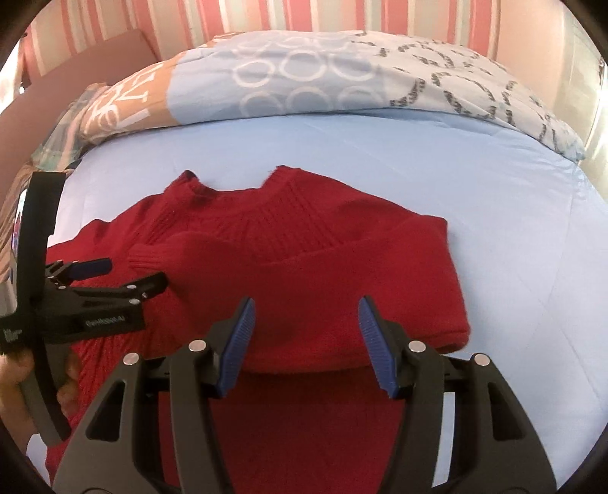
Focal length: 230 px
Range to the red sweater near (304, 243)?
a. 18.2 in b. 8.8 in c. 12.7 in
b. 8.8 in
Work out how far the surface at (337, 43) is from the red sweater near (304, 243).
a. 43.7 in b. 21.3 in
b. 21.3 in
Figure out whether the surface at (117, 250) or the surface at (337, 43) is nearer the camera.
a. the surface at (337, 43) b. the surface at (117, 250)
b. the surface at (117, 250)
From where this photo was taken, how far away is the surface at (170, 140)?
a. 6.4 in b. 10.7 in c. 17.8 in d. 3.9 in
c. 17.8 in
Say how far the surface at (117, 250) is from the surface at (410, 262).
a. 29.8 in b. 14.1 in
b. 14.1 in
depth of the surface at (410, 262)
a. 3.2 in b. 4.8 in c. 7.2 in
c. 7.2 in
